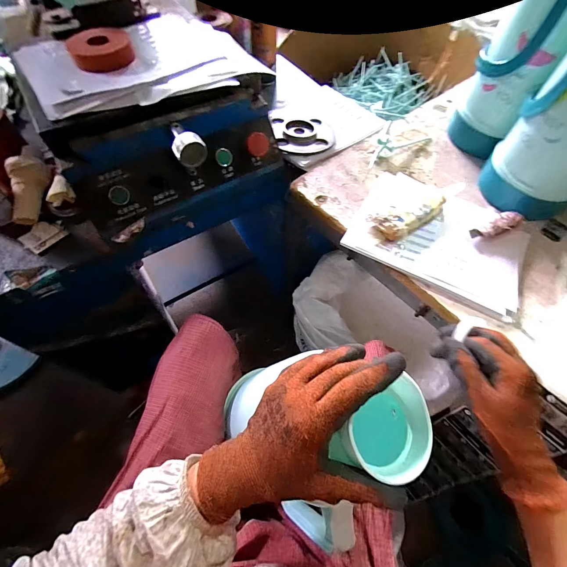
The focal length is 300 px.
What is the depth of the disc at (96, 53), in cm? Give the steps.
Opposite edges: (67, 50), (134, 50)
Actual span ≈ 10.9 cm
Span in pixels = 134 − 67 = 67 px
Depth = focal length × actual span ÷ span in pixels = 300 × 10.9 ÷ 67 = 48.8 cm
